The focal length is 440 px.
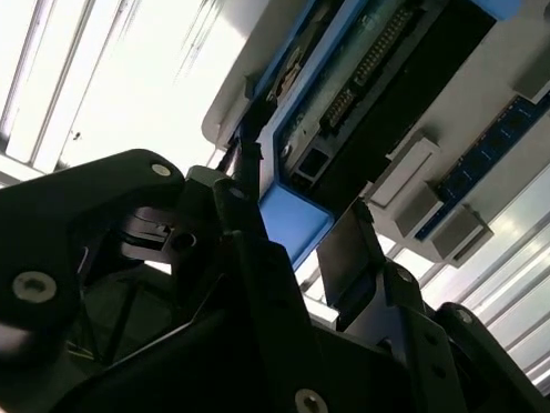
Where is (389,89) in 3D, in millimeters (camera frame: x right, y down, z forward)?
(30, -30, 116)

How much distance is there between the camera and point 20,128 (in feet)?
0.92

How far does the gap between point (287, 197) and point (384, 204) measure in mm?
185

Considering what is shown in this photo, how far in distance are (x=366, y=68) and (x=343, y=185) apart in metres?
0.03

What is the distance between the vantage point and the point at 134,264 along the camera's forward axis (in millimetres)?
100

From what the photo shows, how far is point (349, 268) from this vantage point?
13.0cm

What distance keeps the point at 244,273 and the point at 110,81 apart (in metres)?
0.23

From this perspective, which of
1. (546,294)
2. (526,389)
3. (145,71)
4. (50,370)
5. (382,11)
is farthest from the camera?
(546,294)

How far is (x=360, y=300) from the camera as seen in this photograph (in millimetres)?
120

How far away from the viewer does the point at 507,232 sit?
13.11 inches

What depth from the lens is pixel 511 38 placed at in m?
0.25

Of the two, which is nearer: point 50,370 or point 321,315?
point 50,370

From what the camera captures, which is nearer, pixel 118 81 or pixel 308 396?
pixel 308 396

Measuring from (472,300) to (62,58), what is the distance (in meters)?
0.35

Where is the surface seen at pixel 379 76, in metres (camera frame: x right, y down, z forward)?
(0.027, -0.034, 0.117)

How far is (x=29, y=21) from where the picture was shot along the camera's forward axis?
248 mm

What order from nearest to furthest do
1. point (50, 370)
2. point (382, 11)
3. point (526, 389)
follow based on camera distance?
1. point (50, 370)
2. point (526, 389)
3. point (382, 11)

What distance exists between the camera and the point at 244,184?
120mm

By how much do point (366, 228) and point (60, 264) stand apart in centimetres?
9.3

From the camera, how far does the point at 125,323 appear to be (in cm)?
122.9

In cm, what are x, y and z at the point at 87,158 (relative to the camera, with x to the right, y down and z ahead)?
(-12.6, -3.2, 29.3)

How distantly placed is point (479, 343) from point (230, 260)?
2.59 inches

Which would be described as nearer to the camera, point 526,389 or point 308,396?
point 308,396
